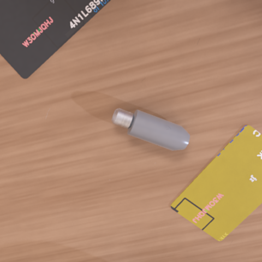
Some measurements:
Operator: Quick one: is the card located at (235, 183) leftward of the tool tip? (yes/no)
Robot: No.
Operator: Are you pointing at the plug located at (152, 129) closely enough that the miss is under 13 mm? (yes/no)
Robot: No.
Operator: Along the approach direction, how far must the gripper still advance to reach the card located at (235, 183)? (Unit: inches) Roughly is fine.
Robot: I'd say 5 in.
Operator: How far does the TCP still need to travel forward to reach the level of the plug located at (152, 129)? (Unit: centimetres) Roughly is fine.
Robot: Around 10 cm forward.
